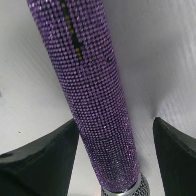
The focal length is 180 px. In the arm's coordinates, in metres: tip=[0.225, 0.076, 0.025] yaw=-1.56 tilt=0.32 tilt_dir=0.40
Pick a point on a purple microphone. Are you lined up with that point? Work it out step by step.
Purple microphone: at (91, 81)
Going straight down, the gripper lands at: (115, 120)
Gap right in the image ~ -0.011 m
Gap up in the image ~ 0.047 m
Image right, in the arm's axes = (cos(yaw), sin(yaw)) = (cos(-1.56), sin(-1.56)) = (0.011, -1.000)
Image up, in the arm's axes = (-sin(yaw), cos(yaw)) = (1.000, 0.011)
Move = gap right * image right + gap up * image up = -0.011 * (0.011, -1.000) + 0.047 * (1.000, 0.011) = (0.047, 0.012) m
Goal = tip + move = (0.225, 0.076) + (0.047, 0.012) = (0.272, 0.088) m
Distance to move = sqrt(0.047**2 + 0.012**2) = 0.049 m
Lined up (within 0.02 m)? 0.049 >= 0.02, so no
